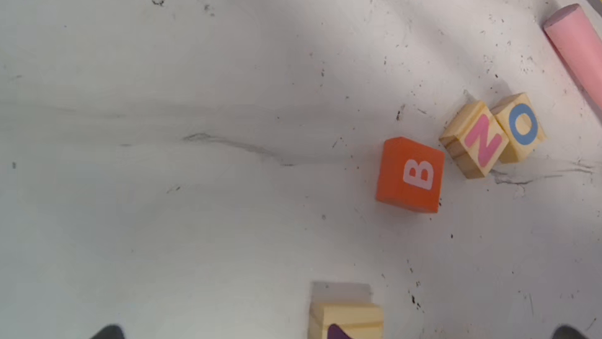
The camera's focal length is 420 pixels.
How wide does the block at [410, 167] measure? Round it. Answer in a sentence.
Edge to edge, the block at [410, 167] spans 3 cm.
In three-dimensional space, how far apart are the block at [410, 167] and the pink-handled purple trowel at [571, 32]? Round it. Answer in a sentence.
A string stretched from the block at [410, 167] to the pink-handled purple trowel at [571, 32] would measure 16 cm.
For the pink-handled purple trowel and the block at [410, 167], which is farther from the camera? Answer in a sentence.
From the camera's viewpoint, the farther of the pink-handled purple trowel and the block at [410, 167] is the pink-handled purple trowel.
